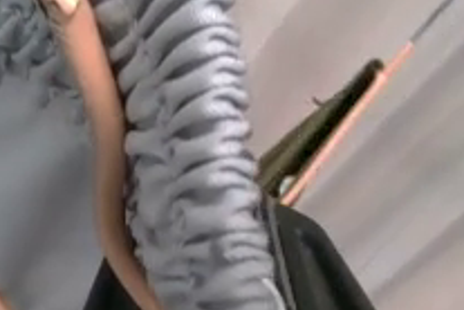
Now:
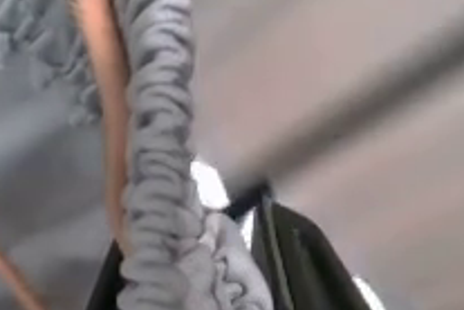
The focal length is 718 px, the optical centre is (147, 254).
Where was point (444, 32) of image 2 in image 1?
out of view
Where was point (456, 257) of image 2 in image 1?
out of view
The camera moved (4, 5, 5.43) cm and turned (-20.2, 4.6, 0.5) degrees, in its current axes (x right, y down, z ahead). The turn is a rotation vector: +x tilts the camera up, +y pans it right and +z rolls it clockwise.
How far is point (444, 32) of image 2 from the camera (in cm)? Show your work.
Same point in image 1: out of view, so can't triangulate
Depth ≈ 108.9 cm
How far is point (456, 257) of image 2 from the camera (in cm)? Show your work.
Same point in image 1: out of view, so can't triangulate
Depth ≈ 140.9 cm
